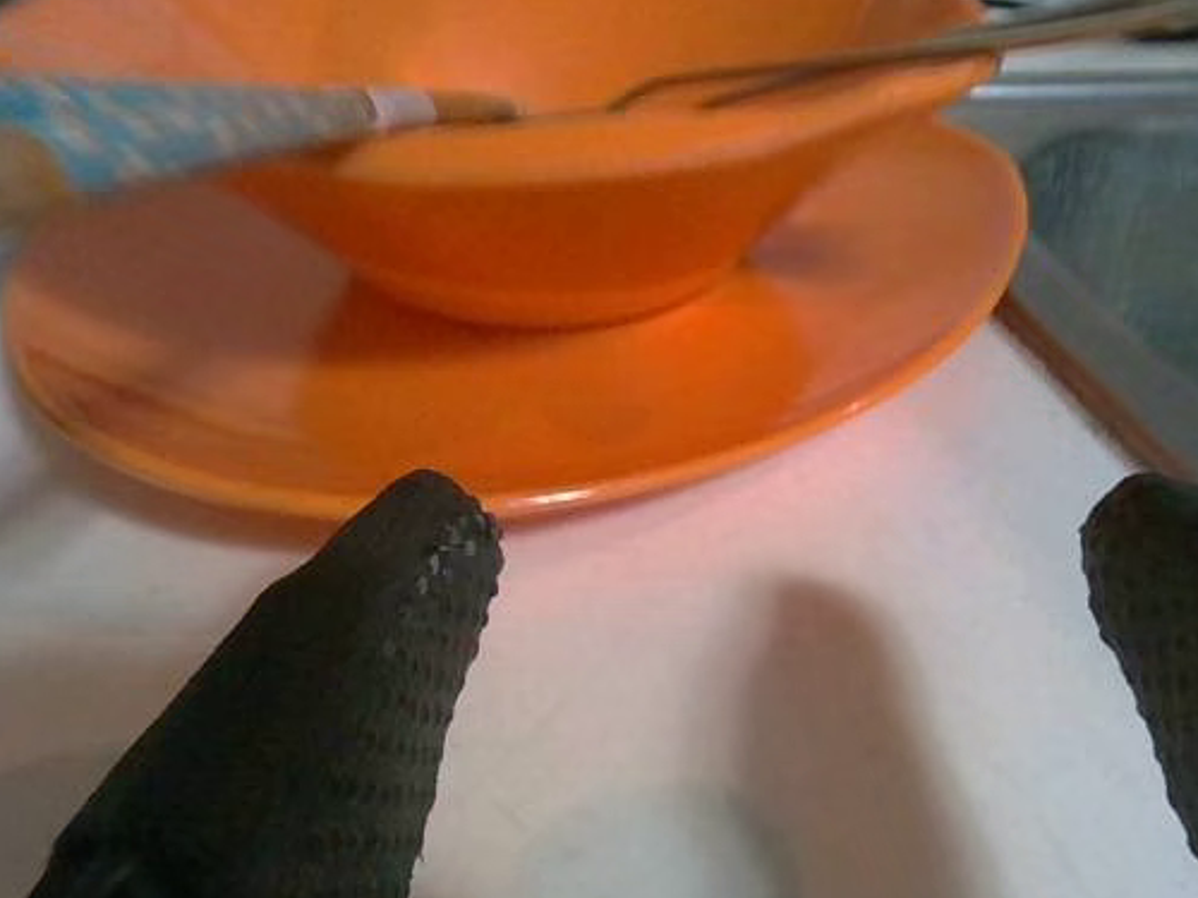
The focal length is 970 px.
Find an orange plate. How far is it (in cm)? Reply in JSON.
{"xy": [123, 353], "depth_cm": 17.5}
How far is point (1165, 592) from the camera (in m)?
0.086
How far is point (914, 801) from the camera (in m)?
0.120
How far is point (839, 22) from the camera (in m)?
0.239
